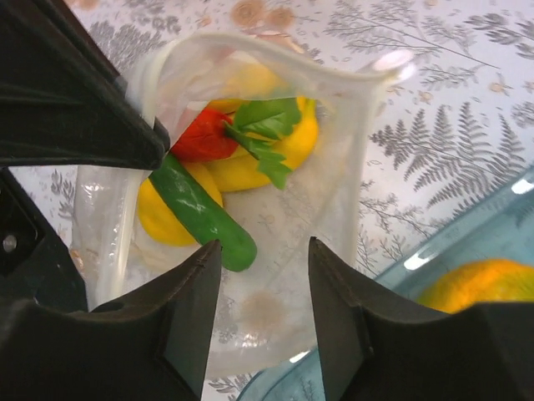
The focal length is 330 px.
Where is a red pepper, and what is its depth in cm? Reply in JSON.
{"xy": [204, 142], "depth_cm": 22.8}
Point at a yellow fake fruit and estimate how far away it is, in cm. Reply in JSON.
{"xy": [492, 280], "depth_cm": 20.5}
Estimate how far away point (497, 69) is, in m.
0.287
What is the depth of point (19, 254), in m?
0.383
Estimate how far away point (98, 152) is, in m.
0.123
